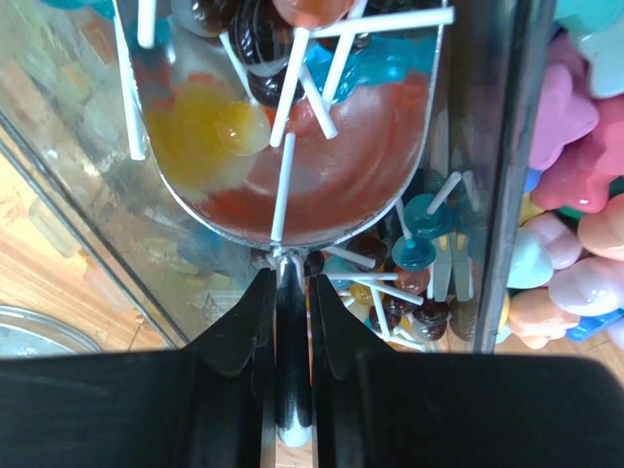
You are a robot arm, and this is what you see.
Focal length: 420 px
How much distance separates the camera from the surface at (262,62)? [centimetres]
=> ~9.1 cm.
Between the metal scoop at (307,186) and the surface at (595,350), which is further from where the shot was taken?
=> The surface at (595,350).
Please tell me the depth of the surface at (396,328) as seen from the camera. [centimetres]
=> ~17.1 cm.
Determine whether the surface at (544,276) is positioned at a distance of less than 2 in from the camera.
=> No.
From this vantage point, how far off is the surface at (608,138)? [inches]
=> ~3.7 in.
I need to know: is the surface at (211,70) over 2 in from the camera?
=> Yes.
